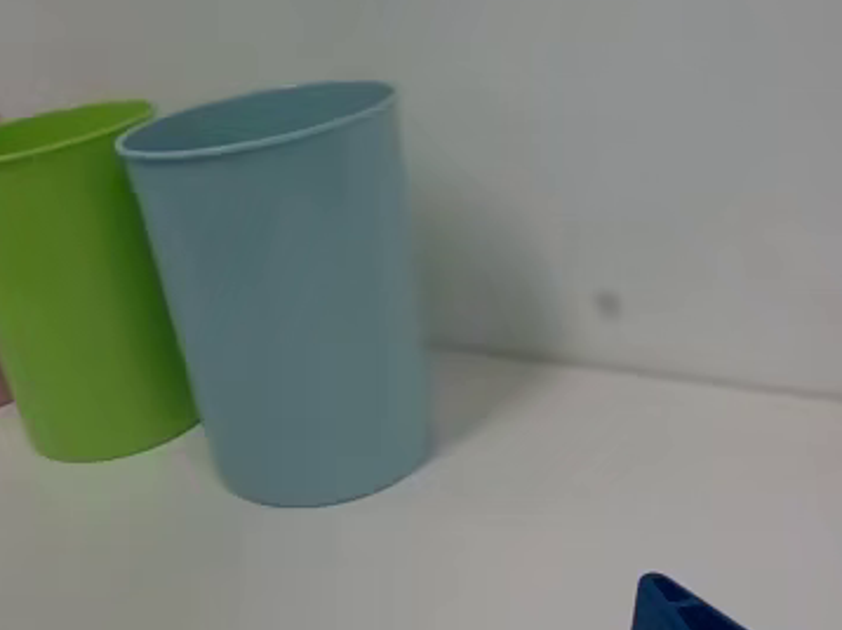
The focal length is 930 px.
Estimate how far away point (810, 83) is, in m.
0.45
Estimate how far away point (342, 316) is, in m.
0.48
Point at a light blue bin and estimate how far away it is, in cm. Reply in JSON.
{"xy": [285, 262], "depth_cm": 46.6}
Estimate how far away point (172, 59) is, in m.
0.69
